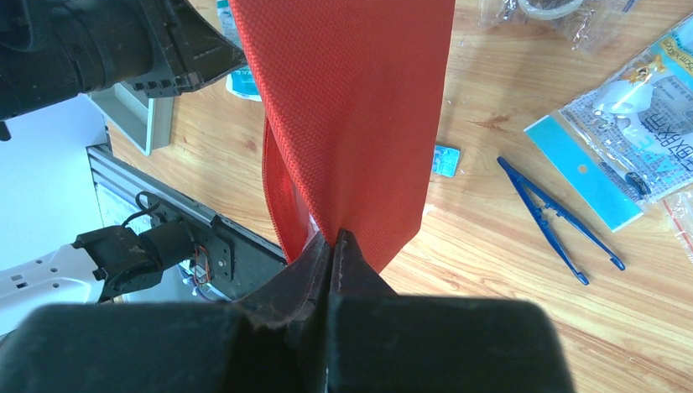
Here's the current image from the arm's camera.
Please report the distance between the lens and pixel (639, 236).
229 millimeters

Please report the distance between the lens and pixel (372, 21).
118 millimeters

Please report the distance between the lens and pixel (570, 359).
280 millimeters

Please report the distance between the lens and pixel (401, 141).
163 millimeters

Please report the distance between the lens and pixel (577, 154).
220 millimeters

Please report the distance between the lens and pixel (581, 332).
269 millimeters

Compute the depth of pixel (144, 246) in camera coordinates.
474 millimeters

